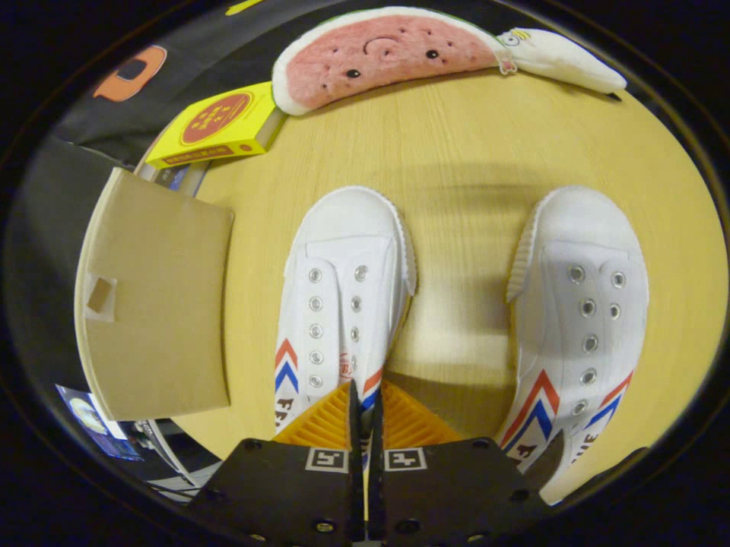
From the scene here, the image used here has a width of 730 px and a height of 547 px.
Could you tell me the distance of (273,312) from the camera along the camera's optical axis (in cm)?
21.0

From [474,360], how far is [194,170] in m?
0.475

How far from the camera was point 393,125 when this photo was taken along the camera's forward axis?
207 mm

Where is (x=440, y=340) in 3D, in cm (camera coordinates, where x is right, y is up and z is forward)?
(4.9, -5.0, 14.8)

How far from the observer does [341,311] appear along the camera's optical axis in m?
0.140

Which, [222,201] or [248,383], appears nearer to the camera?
[248,383]

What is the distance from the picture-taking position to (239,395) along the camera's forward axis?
21.0 centimetres

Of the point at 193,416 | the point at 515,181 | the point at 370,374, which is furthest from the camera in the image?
the point at 193,416

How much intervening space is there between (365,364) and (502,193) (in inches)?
6.38

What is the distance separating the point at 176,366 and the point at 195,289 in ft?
0.316

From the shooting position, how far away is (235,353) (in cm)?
22.2

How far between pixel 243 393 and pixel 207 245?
0.190 metres

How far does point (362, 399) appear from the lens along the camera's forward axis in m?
0.117

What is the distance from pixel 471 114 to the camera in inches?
6.85

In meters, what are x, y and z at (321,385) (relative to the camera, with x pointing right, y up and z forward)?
(-0.027, -0.077, 0.132)

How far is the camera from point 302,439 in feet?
0.256

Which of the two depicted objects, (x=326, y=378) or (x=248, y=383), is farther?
(x=248, y=383)

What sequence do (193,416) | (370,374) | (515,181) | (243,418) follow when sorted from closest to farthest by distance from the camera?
1. (370,374)
2. (515,181)
3. (243,418)
4. (193,416)

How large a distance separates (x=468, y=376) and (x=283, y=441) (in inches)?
4.62

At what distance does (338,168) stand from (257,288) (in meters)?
0.157

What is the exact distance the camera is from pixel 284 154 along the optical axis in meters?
0.259

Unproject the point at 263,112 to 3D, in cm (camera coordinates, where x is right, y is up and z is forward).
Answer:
(-13.9, 25.1, 23.6)

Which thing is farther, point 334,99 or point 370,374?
point 334,99
